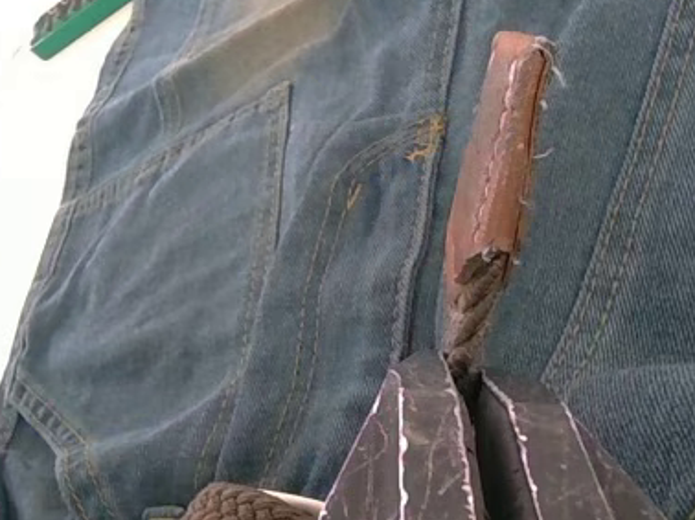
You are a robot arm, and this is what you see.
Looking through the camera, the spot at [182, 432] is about 23.6 cm away.
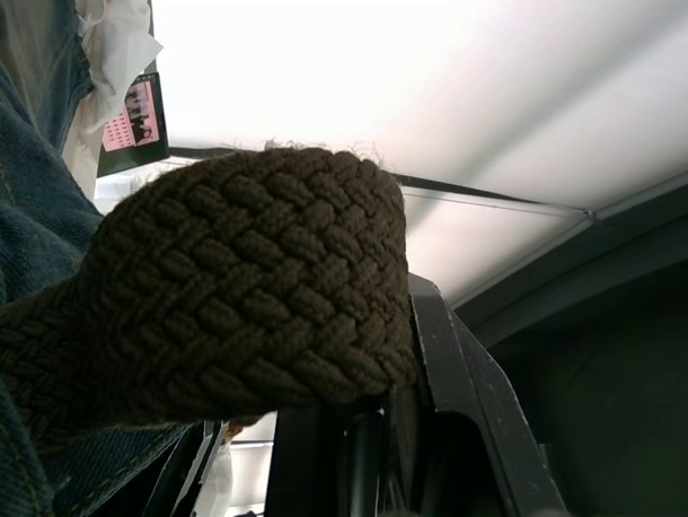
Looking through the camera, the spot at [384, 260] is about 6.6 cm away.
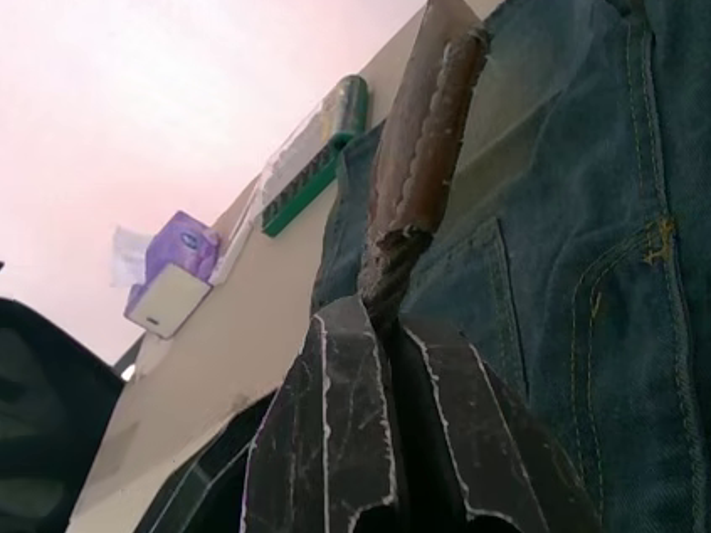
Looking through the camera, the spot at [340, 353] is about 7.6 cm away.
